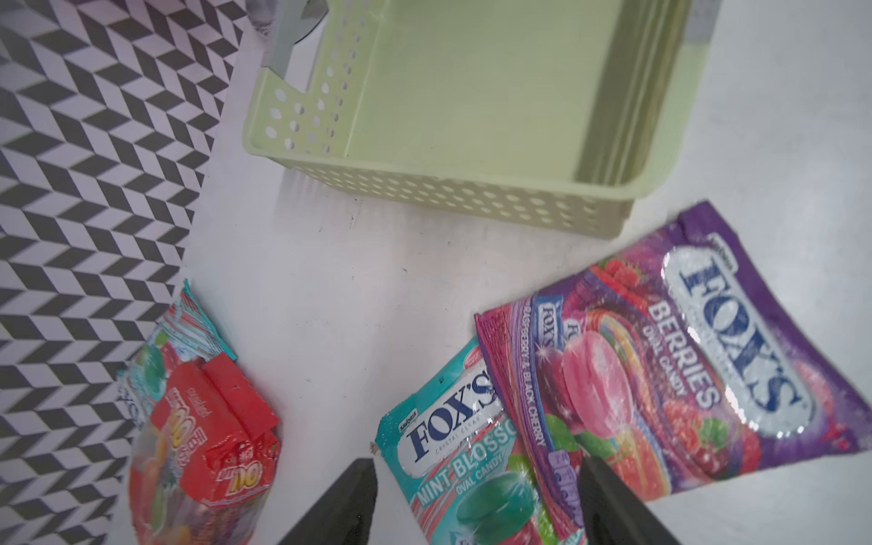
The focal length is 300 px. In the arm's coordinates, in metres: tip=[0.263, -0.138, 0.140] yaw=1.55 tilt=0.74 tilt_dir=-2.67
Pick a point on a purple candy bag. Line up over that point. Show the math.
Purple candy bag: pixel (655, 366)
Where the gripper would land: (527, 400)
Offset right in the image ≈ 0.071 m
Offset up in the image ≈ 0.022 m
Image right, in the arm's axes = (cos(yaw), sin(yaw)) = (cos(1.55), sin(1.55)) = (0.021, 1.000)
Image up, in the arm's axes = (-sin(yaw), cos(yaw)) = (-1.000, 0.021)
Move = offset right · image right + offset up · image up = 0.071 · (0.021, 1.000) + 0.022 · (-1.000, 0.021) = (-0.021, 0.071) m
New position = tip + move = (0.263, -0.138) + (-0.021, 0.071) = (0.242, -0.067) m
Distance to move = √((-0.021)² + 0.071²) = 0.074 m
Lined up before the move (within 0.02 m)? 0.074 ≥ 0.02, so no
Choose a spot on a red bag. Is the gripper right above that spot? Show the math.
Red bag: pixel (207, 443)
Where the gripper would land: (527, 400)
Offset right in the image ≈ -0.257 m
Offset up in the image ≈ -0.041 m
Image right, in the arm's axes = (cos(yaw), sin(yaw)) = (cos(1.55), sin(1.55)) = (0.021, 1.000)
Image up, in the arm's axes = (-sin(yaw), cos(yaw)) = (-1.000, 0.021)
Move = offset right · image right + offset up · image up = -0.257 · (0.021, 1.000) + (-0.041) · (-1.000, 0.021) = (0.036, -0.258) m
New position = tip + move = (0.263, -0.138) + (0.036, -0.258) = (0.299, -0.396) m
Distance to move = √(0.036² + (-0.258)²) = 0.260 m
Lined up (within 0.02 m)? 0.260 ≥ 0.02, so no
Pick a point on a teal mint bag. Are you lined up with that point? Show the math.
Teal mint bag: pixel (449, 445)
Where the gripper would land: (527, 400)
Offset right in the image ≈ -0.061 m
Offset up in the image ≈ -0.036 m
Image right, in the arm's axes = (cos(yaw), sin(yaw)) = (cos(1.55), sin(1.55)) = (0.021, 1.000)
Image up, in the arm's axes = (-sin(yaw), cos(yaw)) = (-1.000, 0.021)
Move = offset right · image right + offset up · image up = -0.061 · (0.021, 1.000) + (-0.036) · (-1.000, 0.021) = (0.035, -0.062) m
New position = tip + move = (0.263, -0.138) + (0.035, -0.062) = (0.298, -0.200) m
Distance to move = √(0.035² + (-0.062)²) = 0.071 m
Lined up (within 0.02 m)? 0.071 ≥ 0.02, so no
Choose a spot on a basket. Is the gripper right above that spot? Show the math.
Basket: pixel (513, 110)
Where the gripper would land: (527, 400)
Offset right in the image ≈ -0.004 m
Offset up in the image ≈ 0.204 m
Image right, in the arm's axes = (cos(yaw), sin(yaw)) = (cos(1.55), sin(1.55)) = (0.021, 1.000)
Image up, in the arm's axes = (-sin(yaw), cos(yaw)) = (-1.000, 0.021)
Move = offset right · image right + offset up · image up = -0.004 · (0.021, 1.000) + 0.204 · (-1.000, 0.021) = (-0.204, 0.000) m
New position = tip + move = (0.263, -0.138) + (-0.204, 0.000) = (0.059, -0.138) m
Distance to move = √((-0.204)² + 0.000²) = 0.204 m
Lined up (within 0.02 m)? 0.204 ≥ 0.02, so no
